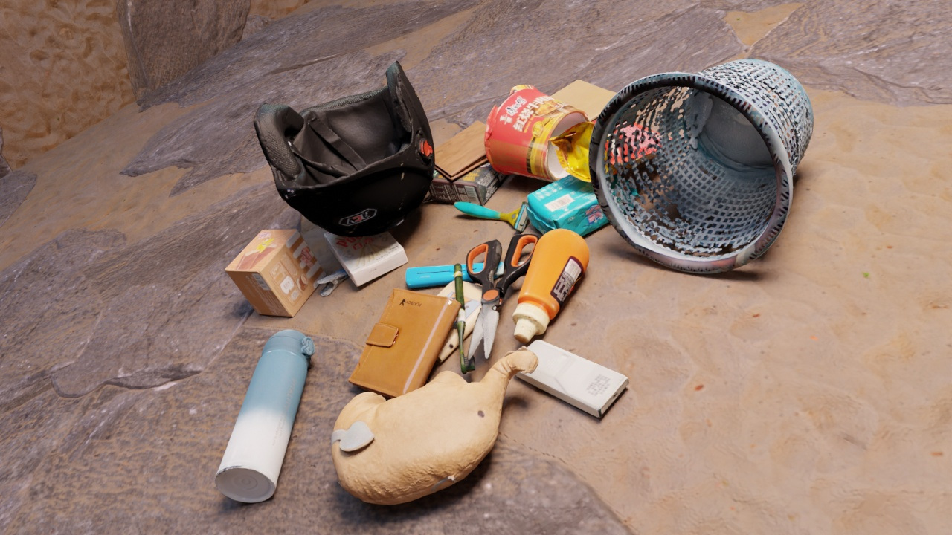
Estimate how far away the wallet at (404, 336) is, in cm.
80.5
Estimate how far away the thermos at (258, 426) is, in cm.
80.2
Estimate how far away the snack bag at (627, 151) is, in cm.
92.4
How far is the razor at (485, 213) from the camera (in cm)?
99.1
